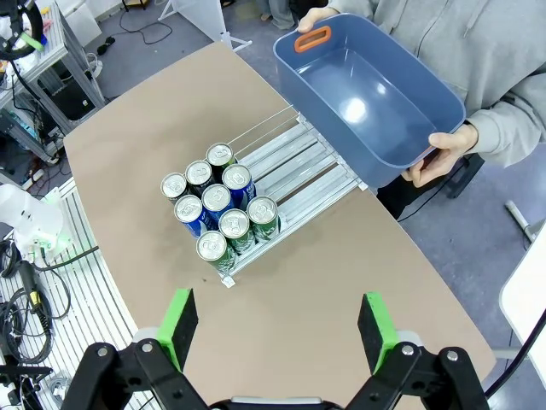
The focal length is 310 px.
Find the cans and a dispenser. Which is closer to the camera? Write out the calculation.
Cans: at (217, 214), depth ≈ 53.1 cm
Dispenser: at (299, 166), depth ≈ 69.4 cm
Comparison: 53.1 < 69.4
Answer: cans
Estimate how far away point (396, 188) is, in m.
0.886
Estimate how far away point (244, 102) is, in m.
0.774
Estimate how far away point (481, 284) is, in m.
1.419
